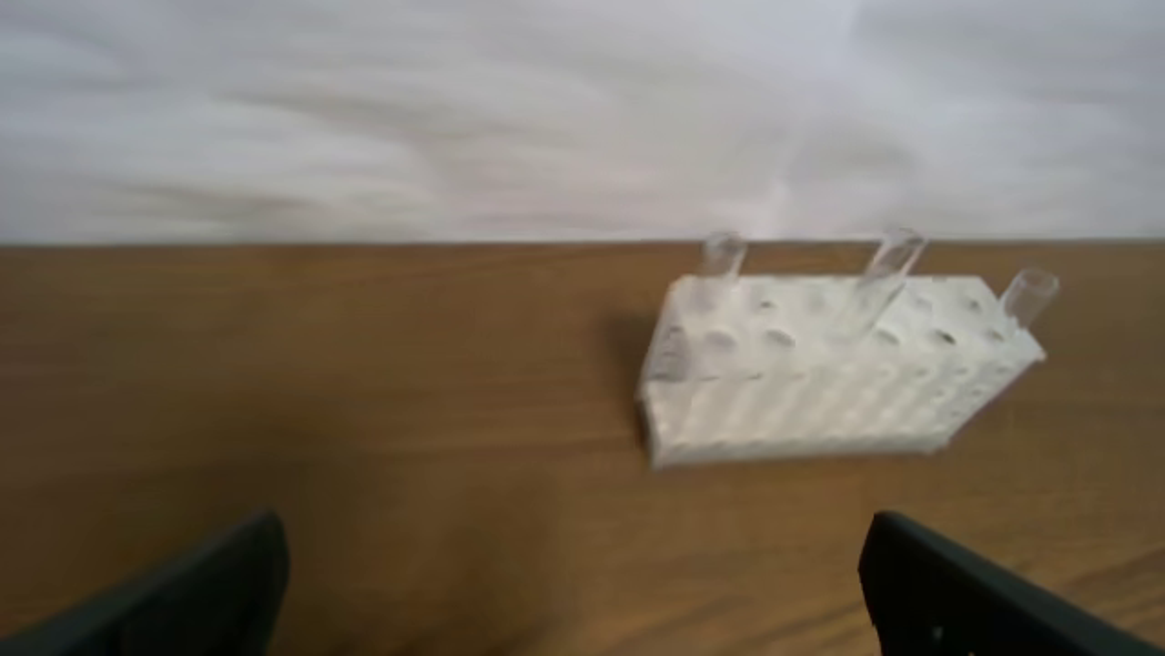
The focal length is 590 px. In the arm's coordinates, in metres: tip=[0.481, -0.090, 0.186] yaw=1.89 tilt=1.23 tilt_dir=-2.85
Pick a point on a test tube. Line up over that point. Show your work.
Test tube: pixel (876, 290)
Spot straight below the gripper: below the image
Error right in the image ≈ 0.161 m
Error up in the image ≈ 0.191 m
Image right, in the arm's axes = (cos(yaw), sin(yaw)) = (cos(1.89), sin(1.89)) = (-0.314, 0.949)
Image up, in the arm's axes = (-sin(yaw), cos(yaw)) = (-0.949, -0.314)
Move = error right × image right + error up × image up = 0.161 × (-0.314, 0.949) + 0.191 × (-0.949, -0.314) = (-0.232, 0.093) m
New position = tip + move = (0.481, -0.090) + (-0.232, 0.093) = (0.249, 0.003) m
Length of the move = √((-0.232)² + 0.093²) = 0.250 m
Lined up already (within 0.02 m)? 0.250 ≥ 0.02, so no
